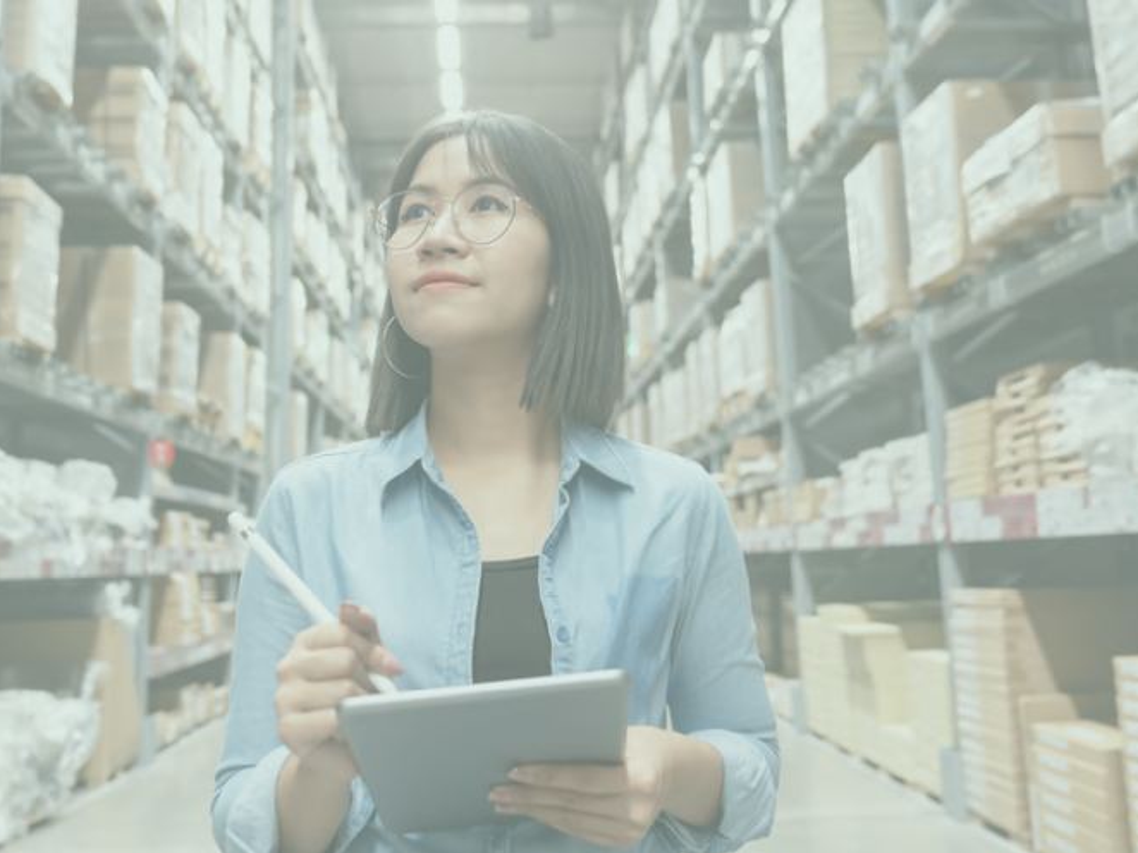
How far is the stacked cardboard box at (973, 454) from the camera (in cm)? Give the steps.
Opposite edges: (969, 402), (970, 497)
Real span ≈ 32.4 cm
Span in the image = √((970 - 969)² + (497 - 402)²) = 95 px
Focal length ≈ 1090 px
Depth = focal length · real span / span in the image = 1090 · 32.4 / 95 = 371.7 cm
